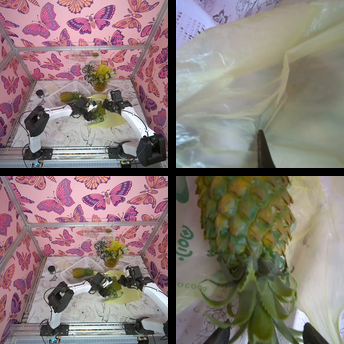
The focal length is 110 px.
Lateral offset direction of the pineapple at [245, 225] relative to the TCP: left or right? Answer: left
In camera terms, does the TCP go up or down to point at the pineapple at [245, 225]? Answer: up
How far off is the pineapple at [245, 225] from whoever took this picture? Answer in millimeters. Digits only. Answer: 85
